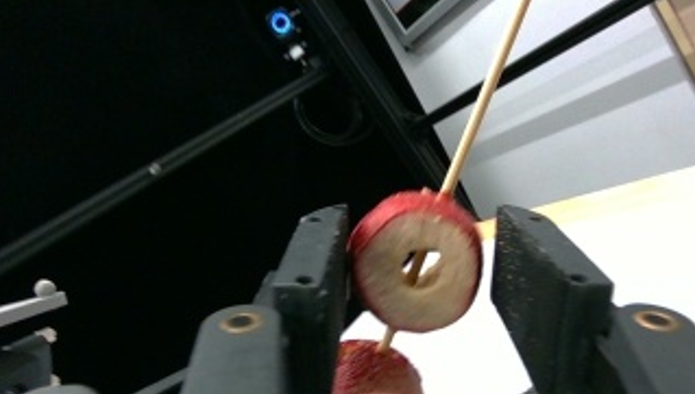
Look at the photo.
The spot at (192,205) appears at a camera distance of 135.2 cm.
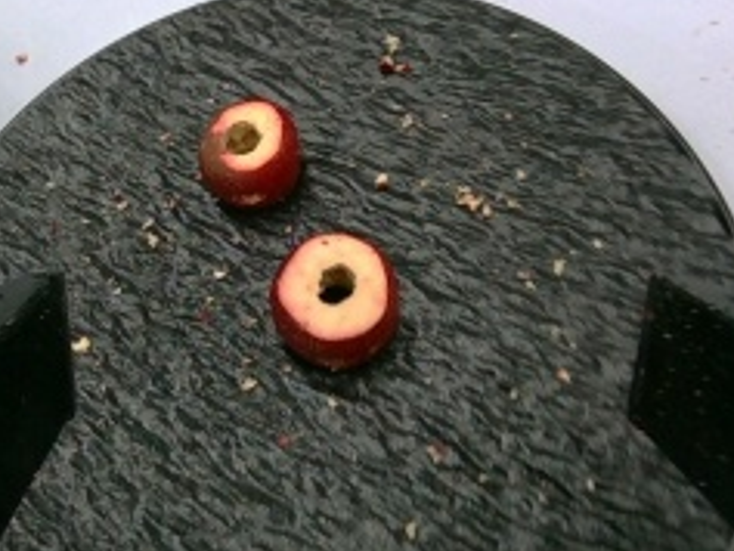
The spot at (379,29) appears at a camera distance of 20.1 cm.
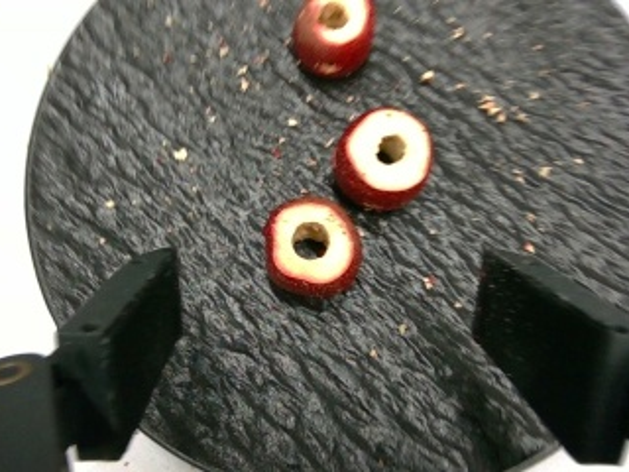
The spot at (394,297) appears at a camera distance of 13.8 cm.
